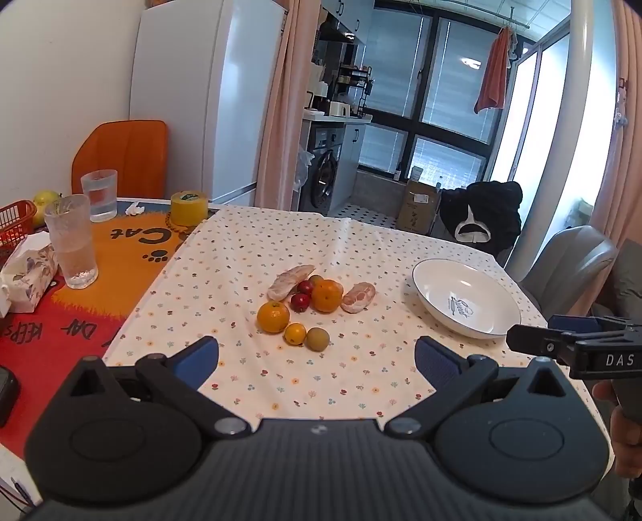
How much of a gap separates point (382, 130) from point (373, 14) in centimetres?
132.6

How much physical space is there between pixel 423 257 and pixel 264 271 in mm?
345

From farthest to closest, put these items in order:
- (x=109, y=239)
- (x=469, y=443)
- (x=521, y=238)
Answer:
1. (x=521, y=238)
2. (x=109, y=239)
3. (x=469, y=443)

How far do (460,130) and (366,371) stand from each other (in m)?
2.86

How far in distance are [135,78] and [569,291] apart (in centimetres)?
199.6

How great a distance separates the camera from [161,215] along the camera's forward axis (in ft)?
1.89

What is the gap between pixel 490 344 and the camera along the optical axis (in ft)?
1.32

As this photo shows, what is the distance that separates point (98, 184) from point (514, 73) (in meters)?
2.87

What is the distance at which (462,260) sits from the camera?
0.64 metres

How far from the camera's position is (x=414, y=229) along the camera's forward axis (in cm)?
262.4

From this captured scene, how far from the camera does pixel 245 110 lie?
40.82 inches

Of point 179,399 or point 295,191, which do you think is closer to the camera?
point 179,399

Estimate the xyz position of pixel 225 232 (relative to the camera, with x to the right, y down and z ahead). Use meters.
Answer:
(-0.176, -0.067, 0.543)

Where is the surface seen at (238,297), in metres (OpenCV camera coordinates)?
(-0.106, 0.039, 0.388)

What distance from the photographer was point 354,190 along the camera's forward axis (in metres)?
3.00

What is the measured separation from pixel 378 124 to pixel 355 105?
30.5 centimetres

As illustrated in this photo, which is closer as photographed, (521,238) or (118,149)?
(118,149)

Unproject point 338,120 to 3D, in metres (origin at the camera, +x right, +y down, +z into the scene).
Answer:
(0.137, -1.025, 1.896)

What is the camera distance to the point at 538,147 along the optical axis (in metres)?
1.35

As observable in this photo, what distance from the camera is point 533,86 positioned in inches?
53.46

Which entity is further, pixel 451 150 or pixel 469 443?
pixel 451 150

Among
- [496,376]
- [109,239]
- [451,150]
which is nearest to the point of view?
[496,376]

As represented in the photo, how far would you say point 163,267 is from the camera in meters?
0.43
